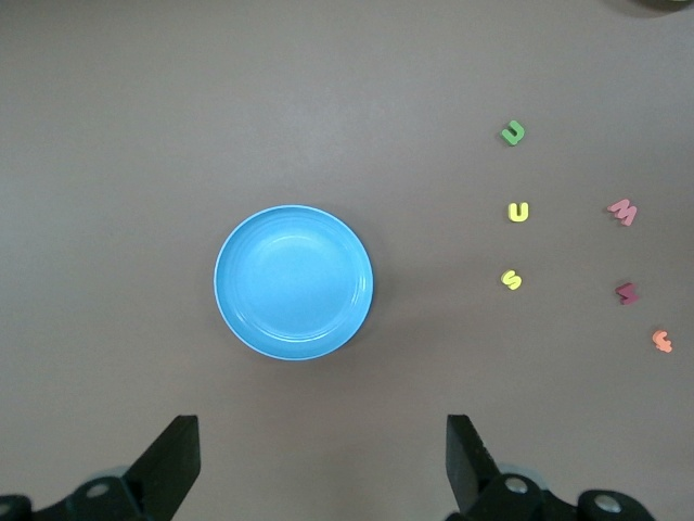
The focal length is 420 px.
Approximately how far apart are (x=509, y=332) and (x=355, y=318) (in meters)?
0.211

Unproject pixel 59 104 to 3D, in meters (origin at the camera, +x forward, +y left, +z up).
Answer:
(0.508, 0.355, 0.196)

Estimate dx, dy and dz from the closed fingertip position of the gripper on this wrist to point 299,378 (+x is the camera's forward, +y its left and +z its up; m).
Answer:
(0.405, 0.058, -0.091)

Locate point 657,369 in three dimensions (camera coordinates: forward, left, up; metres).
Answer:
(0.578, -0.427, -0.145)

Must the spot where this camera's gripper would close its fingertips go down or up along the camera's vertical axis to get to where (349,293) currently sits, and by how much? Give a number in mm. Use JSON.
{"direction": "up", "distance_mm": 26}

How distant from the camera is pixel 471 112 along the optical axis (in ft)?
1.700

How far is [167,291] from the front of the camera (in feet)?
1.794

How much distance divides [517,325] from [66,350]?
0.606 meters

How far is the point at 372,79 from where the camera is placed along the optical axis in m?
0.510

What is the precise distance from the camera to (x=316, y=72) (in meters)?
0.507

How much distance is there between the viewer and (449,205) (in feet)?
1.759

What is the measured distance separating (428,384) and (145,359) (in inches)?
15.12

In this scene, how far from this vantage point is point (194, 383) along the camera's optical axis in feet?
1.863

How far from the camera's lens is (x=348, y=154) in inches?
20.61

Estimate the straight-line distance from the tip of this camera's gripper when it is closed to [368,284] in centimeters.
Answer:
36.9

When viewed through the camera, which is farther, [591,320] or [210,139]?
[591,320]

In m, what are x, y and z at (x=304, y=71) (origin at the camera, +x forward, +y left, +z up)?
(0.507, 0.056, 0.235)

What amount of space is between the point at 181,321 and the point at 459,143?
1.396 feet

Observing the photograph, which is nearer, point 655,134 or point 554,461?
point 655,134

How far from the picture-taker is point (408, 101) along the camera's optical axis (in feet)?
1.688

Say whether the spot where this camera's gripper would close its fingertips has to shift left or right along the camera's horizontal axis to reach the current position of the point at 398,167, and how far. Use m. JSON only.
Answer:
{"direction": "right", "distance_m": 0.071}

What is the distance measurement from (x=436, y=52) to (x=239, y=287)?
1.240ft

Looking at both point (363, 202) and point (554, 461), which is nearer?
point (363, 202)

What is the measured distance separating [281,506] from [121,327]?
33.7 centimetres

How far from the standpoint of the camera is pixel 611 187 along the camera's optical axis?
0.537 meters
